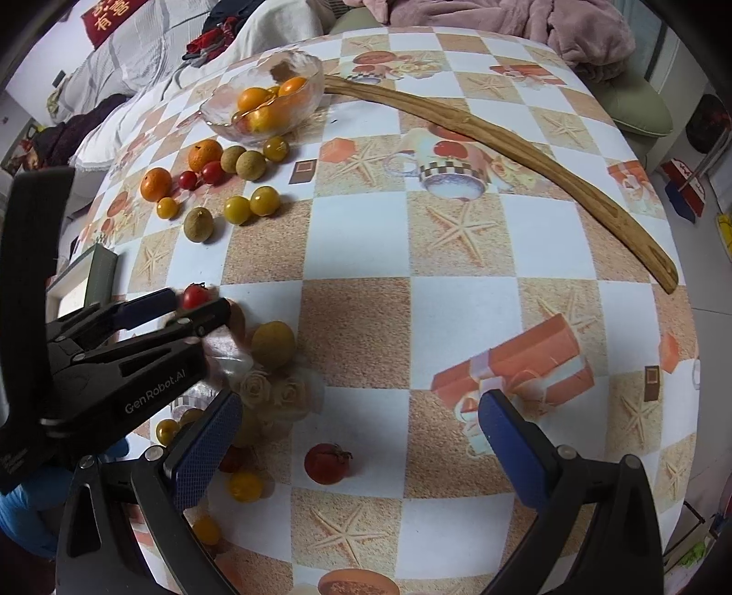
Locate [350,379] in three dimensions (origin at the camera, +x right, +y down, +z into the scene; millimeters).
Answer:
(-5, 37, 154)

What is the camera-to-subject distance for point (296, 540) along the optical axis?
0.131m

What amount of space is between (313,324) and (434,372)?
7.6 centimetres

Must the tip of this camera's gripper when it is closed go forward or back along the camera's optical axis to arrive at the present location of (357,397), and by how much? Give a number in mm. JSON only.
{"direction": "forward", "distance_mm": 21}

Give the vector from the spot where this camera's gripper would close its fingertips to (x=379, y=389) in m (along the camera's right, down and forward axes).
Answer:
(0.010, 0.005, 0.020)

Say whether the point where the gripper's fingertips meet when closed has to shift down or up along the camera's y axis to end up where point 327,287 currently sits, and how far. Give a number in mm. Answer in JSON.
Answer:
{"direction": "up", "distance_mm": 52}

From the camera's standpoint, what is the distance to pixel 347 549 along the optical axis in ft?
0.412

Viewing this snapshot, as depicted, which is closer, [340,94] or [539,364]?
[539,364]

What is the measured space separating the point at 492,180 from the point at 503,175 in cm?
1.2

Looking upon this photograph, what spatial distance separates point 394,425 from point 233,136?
26.2cm

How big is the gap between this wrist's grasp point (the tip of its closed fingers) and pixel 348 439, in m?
0.038

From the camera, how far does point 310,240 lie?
0.182m

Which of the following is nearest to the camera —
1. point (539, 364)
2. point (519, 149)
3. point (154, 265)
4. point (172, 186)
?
point (539, 364)

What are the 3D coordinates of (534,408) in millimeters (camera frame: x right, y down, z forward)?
(99, 54, 130)

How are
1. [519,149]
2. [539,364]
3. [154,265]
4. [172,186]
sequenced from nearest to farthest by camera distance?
[539,364], [519,149], [154,265], [172,186]

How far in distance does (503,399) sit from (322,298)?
11.5cm

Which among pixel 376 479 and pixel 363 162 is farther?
pixel 363 162

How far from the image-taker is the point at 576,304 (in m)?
0.139

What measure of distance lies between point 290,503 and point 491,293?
0.175 meters

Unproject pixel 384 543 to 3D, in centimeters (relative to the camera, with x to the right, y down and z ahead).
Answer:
(1.4, 13.6, 12.4)

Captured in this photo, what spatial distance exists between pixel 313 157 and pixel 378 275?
12.2 cm

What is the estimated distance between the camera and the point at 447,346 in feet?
0.488

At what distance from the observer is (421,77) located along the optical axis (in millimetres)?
216

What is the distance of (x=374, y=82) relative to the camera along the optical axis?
22.5 centimetres

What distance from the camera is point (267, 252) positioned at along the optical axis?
18.5 centimetres

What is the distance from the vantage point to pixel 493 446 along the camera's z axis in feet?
0.299

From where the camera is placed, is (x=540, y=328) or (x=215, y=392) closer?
(x=540, y=328)
